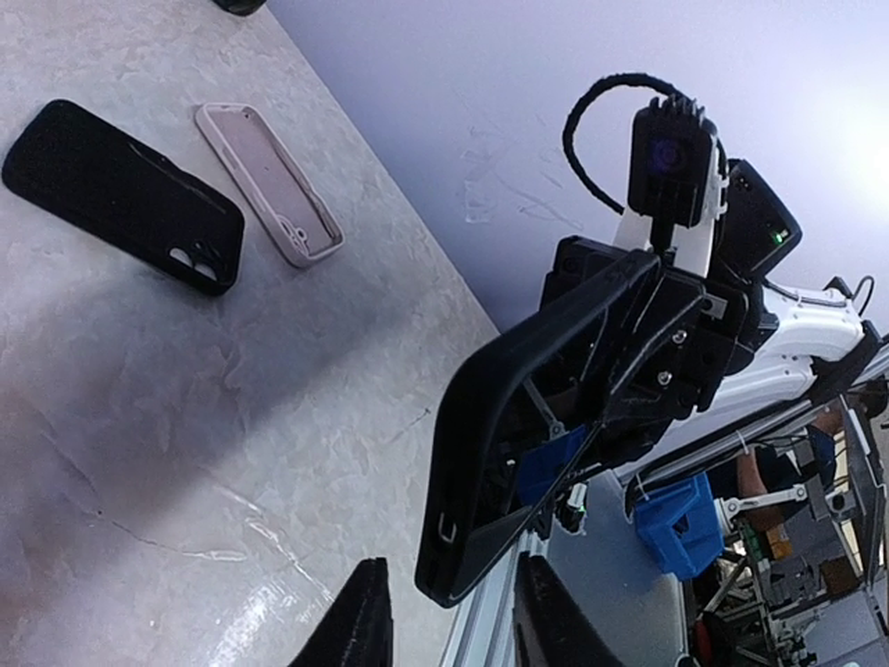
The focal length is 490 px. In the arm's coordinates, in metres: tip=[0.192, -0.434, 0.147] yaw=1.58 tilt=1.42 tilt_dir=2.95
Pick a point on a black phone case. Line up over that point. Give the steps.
Black phone case: at (78, 167)
Where the gripper would land: (177, 632)
Gap right in the image ≈ -0.151 m
Gap up in the image ≈ 0.172 m
Image right, in the arm's axes = (cos(yaw), sin(yaw)) = (cos(1.58), sin(1.58)) = (-0.009, 1.000)
Image up, in the arm's axes = (-sin(yaw), cos(yaw)) = (-1.000, -0.009)
Move = gap right × image right + gap up × image up = -0.151 × (-0.009, 1.000) + 0.172 × (-1.000, -0.009) = (-0.171, -0.153) m
Target = tip + move = (0.192, -0.434) + (-0.171, -0.153) = (0.021, -0.587) m
Distance to move = √((-0.171)² + (-0.153)²) = 0.229 m
Lined up already (within 0.02 m)? 0.229 ≥ 0.02, so no
